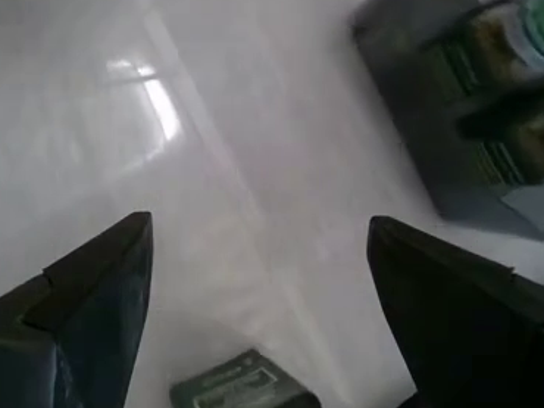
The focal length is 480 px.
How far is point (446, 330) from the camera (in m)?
0.08
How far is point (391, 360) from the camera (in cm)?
31.7
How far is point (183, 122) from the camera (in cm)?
30.1
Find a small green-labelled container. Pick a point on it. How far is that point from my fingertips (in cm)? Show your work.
Where the fingertips would meet: at (264, 232), depth ≈ 10.9 cm
Small green-labelled container: at (525, 39), depth ≈ 24.5 cm
Ahead = object depth - fingertip depth = 24.5 - 10.9 = 13.6 cm
Right of the fingertips ≈ 15.0 cm
Down from the fingertips ≈ -7.7 cm
Distance = √(ahead² + right² + down²) = √(13.6² + 15.0² + (-7.7)²) = 21.7 cm
